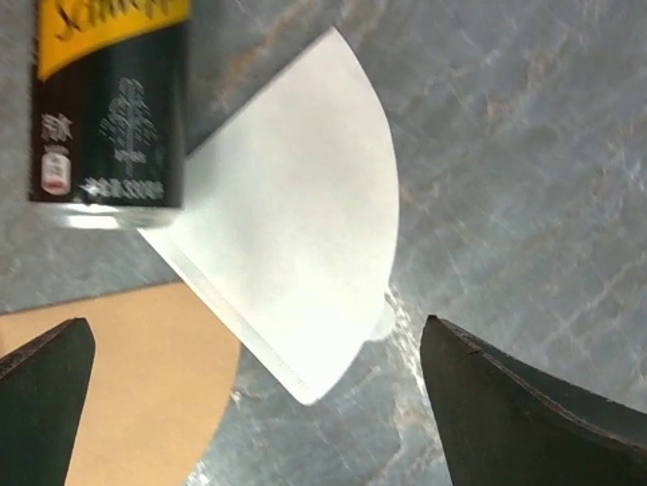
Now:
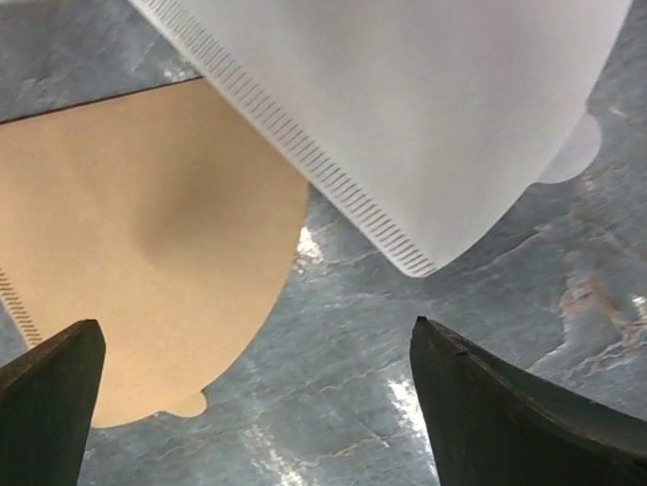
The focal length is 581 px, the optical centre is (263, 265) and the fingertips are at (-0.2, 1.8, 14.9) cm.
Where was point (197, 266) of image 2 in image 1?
[166, 401]
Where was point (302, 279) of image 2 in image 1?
[235, 409]
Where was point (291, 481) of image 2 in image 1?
out of view
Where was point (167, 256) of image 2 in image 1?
[146, 394]
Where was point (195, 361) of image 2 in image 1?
[156, 481]
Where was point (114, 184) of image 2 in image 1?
[118, 344]
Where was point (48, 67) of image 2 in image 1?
[89, 273]
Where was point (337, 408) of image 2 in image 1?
out of view
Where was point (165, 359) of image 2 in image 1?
[134, 480]
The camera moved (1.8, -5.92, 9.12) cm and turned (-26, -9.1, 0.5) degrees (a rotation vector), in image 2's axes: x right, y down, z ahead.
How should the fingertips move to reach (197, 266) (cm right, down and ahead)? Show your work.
Match in image 1: (166, 401)
Lens distortion: small
Without the rotation = (166, 401) rotated by (26, 9.1, -0.5) degrees = (261, 133)
Disparity in y = 133 - 266 = -133 px
Pixels from centre = 133 - 265 = -132 px
Depth = (focal length * move down - pixels from centre * move ahead) / disparity = (581 * (-5.92) - (-132) * 9.12) / (-133) = (-3439.52 - (-1203.84)) / (-133) = -2235.68 / (-133) = 16.8 cm
Right of the camera = (x - centre x) * depth / focal length = (197 - 263) * 16.8 / 581 = -1.9 cm
Down from the camera = (y - centre y) * depth / focal length = (266 - 265) * 16.8 / 581 = 0.0 cm
From the fingertips = (right, down, depth) - fingertips = (-1.9, 0.0, 16.8) - (-0.2, 1.8, 14.9) = (-1.7, -1.8, 1.9) cm
Between the fingers? no
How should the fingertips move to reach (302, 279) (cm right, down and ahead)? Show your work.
Match in image 1: (235, 409)
Lens distortion: small
Without the rotation = (235, 409) rotated by (26, 9.1, -0.5) degrees = (329, 140)
Disparity in y = 140 - 279 = -139 px
Pixels from centre = 140 - 265 = -125 px
Depth = (focal length * move down - pixels from centre * move ahead) / disparity = (581 * (-5.92) - (-125) * 9.12) / (-139) = (-3439.52 - (-1140)) / (-139) = -2299.52 / (-139) = 16.5 cm
Right of the camera = (x - centre x) * depth / focal length = (302 - 263) * 16.5 / 581 = 1.1 cm
Down from the camera = (y - centre y) * depth / focal length = (279 - 265) * 16.5 / 581 = 0.4 cm
From the fingertips = (right, down, depth) - fingertips = (1.1, 0.4, 16.5) - (-0.2, 1.8, 14.9) = (1.3, -1.4, 1.6) cm
Between the fingers? no
